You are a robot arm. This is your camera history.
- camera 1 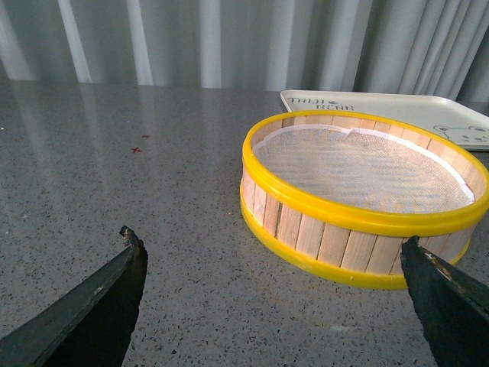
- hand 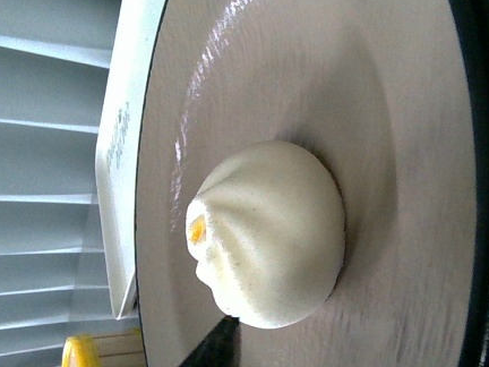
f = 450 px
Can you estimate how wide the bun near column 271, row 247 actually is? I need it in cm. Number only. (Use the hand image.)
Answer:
4.5
